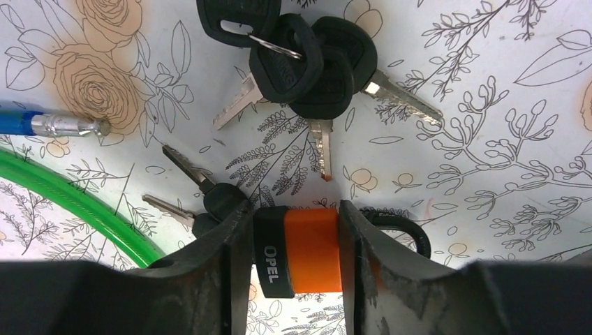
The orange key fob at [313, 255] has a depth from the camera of 144 mm.
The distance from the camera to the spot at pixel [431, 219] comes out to 152 mm.
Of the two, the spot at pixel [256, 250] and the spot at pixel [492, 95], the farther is the spot at pixel [256, 250].
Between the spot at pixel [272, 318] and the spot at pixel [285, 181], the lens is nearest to the spot at pixel [285, 181].
